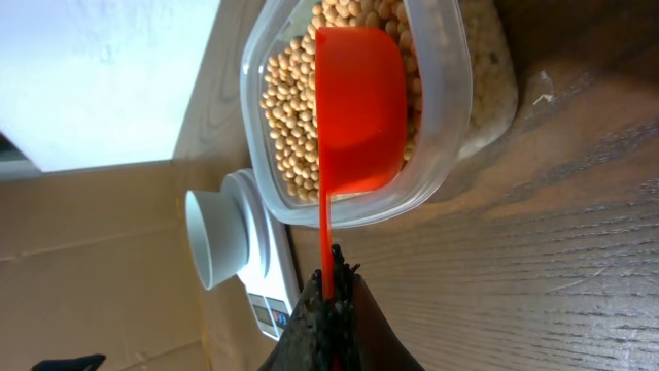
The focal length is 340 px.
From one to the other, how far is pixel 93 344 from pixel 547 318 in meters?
1.18

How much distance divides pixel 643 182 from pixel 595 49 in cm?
5.1

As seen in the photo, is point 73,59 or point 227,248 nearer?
point 227,248

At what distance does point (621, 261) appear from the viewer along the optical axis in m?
0.12

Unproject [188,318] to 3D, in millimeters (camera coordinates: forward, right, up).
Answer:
(1075, -444, -438)

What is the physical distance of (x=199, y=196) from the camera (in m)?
0.38

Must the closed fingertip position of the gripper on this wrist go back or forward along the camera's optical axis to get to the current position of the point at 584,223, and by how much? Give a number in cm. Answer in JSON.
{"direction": "forward", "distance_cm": 3.8}

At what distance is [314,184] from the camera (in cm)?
20.1

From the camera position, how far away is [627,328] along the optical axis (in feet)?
0.41

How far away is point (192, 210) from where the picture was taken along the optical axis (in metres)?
0.43

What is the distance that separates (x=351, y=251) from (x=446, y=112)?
0.642 feet

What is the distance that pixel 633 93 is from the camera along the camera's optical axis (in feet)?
0.38

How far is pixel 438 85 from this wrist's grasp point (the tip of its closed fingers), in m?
0.07

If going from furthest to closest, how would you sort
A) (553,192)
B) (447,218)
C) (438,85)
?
(447,218) > (553,192) > (438,85)

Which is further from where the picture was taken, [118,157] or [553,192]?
[118,157]

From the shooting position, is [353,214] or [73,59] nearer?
[353,214]

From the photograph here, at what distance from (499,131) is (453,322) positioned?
0.12m

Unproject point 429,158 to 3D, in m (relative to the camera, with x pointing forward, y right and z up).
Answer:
(0.106, 0.033, 0.008)

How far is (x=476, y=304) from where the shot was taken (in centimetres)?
18.2

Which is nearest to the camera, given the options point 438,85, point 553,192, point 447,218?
point 438,85

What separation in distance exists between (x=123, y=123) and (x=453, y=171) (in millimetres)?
818

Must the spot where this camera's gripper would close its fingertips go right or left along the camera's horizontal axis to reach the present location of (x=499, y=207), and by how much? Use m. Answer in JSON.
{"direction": "right", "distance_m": 0.085}

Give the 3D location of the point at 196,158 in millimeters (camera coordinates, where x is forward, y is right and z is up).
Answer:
(759, -296, 58)

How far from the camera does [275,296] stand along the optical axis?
1.265ft

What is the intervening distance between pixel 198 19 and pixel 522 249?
51.6 cm

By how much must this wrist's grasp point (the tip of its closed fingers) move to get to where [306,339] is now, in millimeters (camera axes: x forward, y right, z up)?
(-29, -4, 4)

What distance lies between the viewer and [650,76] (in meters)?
0.11
